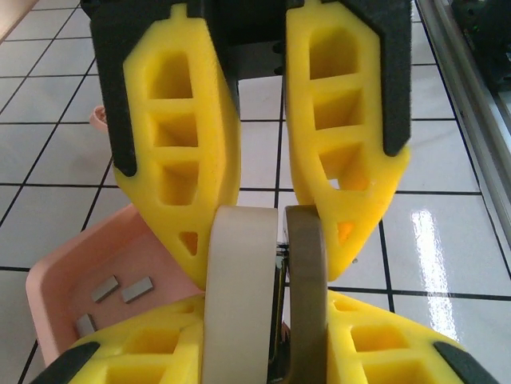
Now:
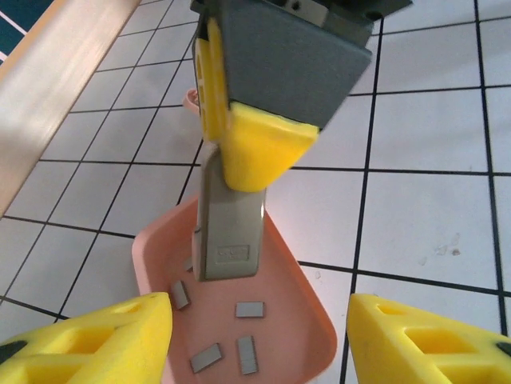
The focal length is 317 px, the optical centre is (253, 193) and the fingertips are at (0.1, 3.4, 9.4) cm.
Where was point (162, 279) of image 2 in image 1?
[65, 315]
